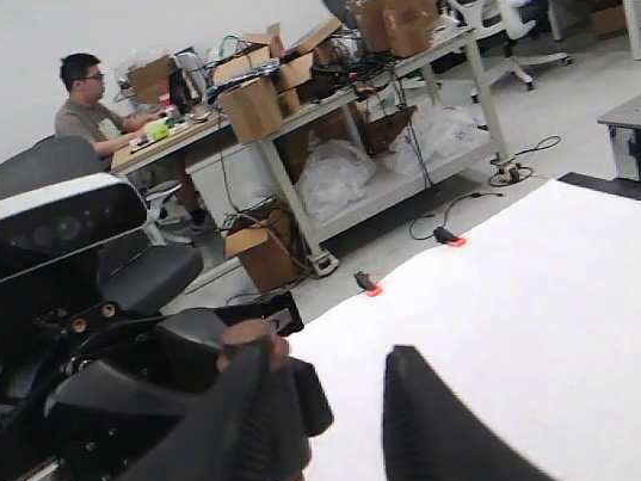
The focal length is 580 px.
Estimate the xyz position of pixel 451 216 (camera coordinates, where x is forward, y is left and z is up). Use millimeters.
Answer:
(2784, -632, 115)

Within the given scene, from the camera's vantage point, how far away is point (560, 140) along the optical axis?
3019mm

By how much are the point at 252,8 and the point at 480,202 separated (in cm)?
276.3

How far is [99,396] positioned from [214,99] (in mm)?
2571

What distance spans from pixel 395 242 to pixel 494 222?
1.99m

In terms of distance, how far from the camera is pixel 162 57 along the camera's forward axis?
436.9 centimetres

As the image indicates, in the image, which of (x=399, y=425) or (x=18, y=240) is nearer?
(x=399, y=425)

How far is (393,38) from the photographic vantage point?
2.68 m

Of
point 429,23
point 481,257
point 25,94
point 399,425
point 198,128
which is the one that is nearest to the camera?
point 399,425

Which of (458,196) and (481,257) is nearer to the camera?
(481,257)

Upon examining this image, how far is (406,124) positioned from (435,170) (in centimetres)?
38.5

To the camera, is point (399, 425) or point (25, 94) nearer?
point (399, 425)

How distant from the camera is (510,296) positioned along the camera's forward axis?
631mm

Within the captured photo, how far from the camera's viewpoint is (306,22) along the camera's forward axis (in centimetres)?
475.1

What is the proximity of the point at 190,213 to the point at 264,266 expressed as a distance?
3.302 ft

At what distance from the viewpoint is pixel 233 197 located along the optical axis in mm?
3148

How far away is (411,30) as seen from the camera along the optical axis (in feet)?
8.68

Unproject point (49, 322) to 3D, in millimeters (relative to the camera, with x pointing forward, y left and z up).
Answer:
(241, 111, -34)

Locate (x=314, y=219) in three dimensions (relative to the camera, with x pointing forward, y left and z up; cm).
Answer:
(288.8, 3.0, 10.7)

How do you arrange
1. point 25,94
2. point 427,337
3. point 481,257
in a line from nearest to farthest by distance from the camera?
point 427,337
point 481,257
point 25,94

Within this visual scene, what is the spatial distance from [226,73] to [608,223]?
257.6 centimetres

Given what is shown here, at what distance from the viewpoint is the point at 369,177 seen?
118.45 inches

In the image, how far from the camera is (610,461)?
16.19 inches
